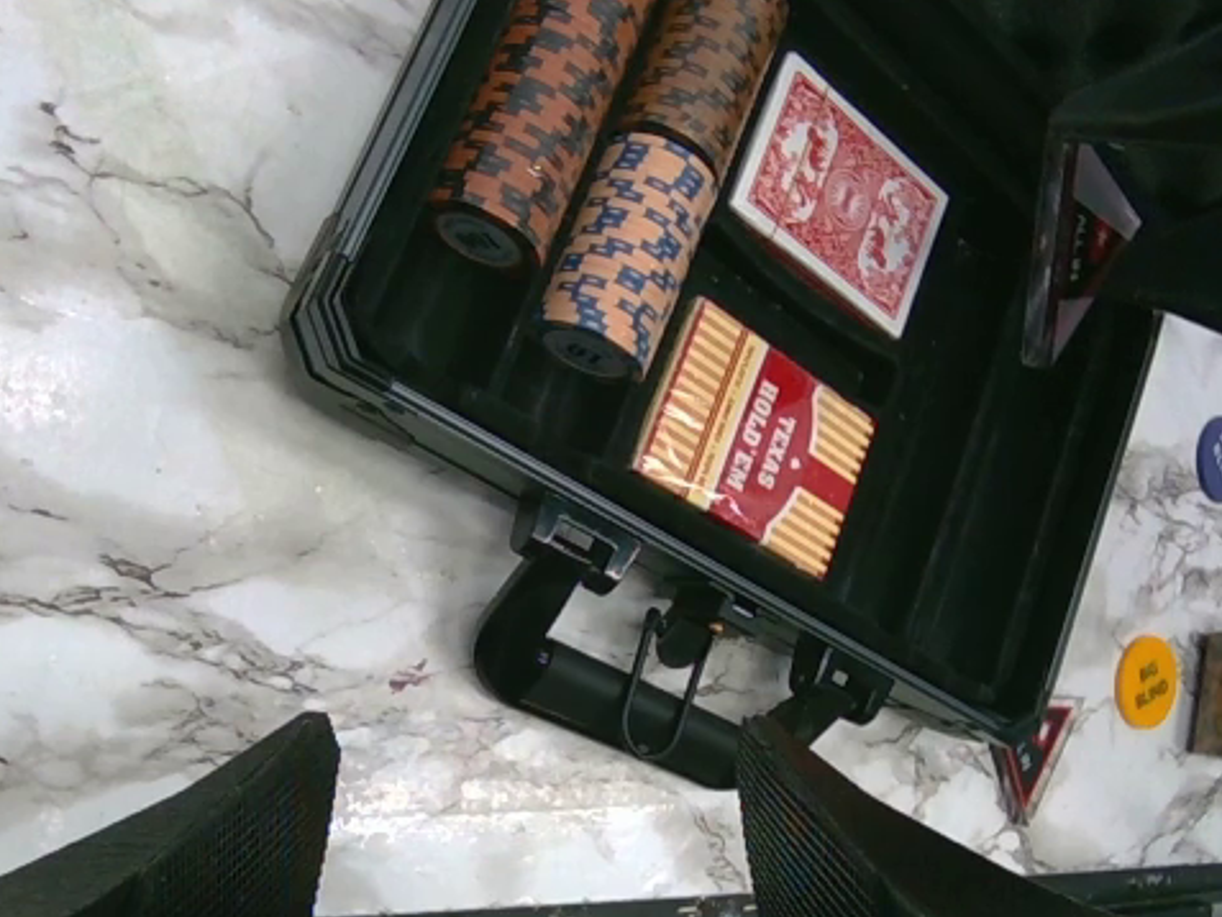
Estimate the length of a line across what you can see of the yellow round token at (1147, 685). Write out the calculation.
True size ≈ 4.7 cm
Opposite edges: (1147, 636), (1147, 726)
Size in pixels = 726 - 636 = 90 px
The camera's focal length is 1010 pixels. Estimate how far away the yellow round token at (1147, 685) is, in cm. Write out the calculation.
Depth = focal length · true size / size in pixels = 1010 · 4.7 / 90 = 52.7 cm
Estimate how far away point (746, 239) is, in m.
0.350
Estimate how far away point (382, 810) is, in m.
0.319
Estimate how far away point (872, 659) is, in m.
0.352
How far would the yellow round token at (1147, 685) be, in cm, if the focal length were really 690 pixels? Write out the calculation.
Depth = focal length · true size / size in pixels = 690 · 4.7 / 90 = 36.0 cm
